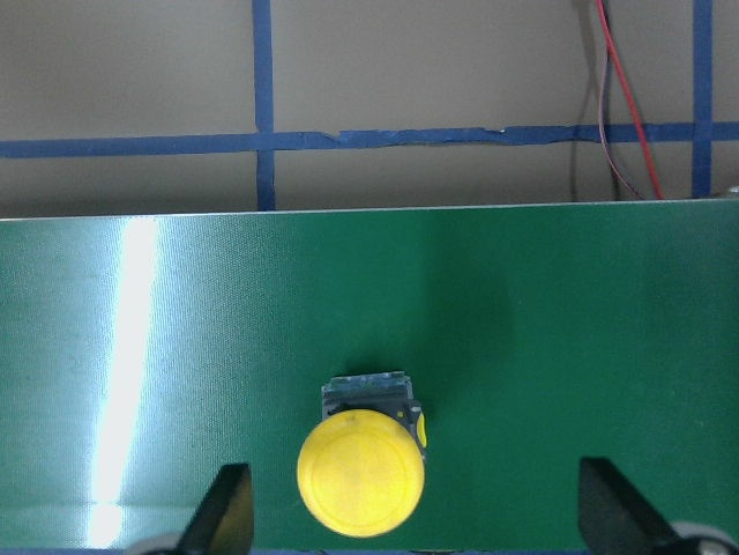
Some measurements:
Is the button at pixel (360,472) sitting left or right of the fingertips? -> Left
